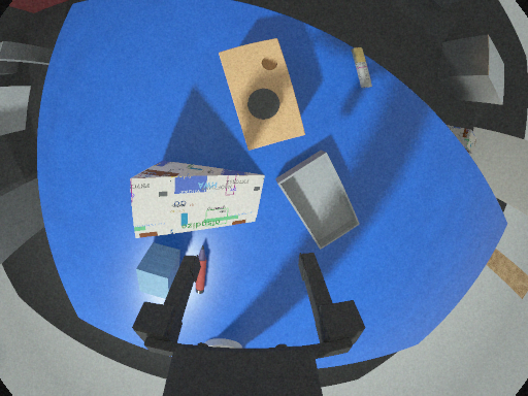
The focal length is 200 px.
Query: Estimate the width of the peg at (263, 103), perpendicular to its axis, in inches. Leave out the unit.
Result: 1.0
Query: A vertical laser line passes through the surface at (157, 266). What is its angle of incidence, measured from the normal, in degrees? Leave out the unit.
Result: 90
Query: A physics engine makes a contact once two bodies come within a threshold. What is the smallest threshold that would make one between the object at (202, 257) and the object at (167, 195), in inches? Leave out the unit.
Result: 1.7
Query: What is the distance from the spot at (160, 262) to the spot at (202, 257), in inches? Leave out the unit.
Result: 2.3
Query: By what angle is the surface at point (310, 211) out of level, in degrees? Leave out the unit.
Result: 0
